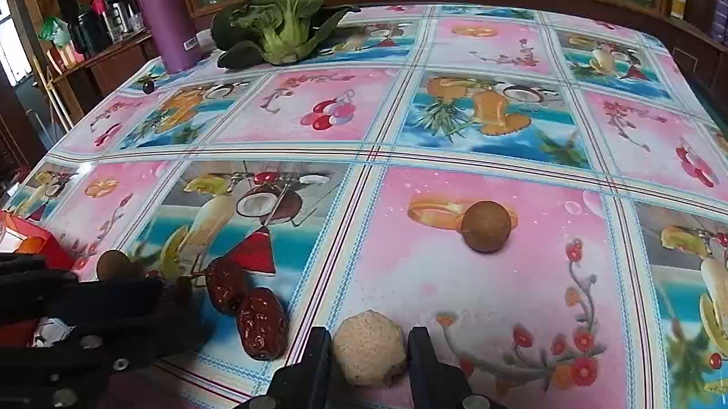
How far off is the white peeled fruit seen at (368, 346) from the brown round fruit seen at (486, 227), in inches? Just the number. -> 3
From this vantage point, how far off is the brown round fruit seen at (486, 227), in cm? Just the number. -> 14
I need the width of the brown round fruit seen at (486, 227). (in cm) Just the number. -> 2
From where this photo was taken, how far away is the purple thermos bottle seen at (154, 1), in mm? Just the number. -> 332
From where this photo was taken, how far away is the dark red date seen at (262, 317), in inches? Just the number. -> 5
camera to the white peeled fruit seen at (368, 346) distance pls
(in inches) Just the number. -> 4
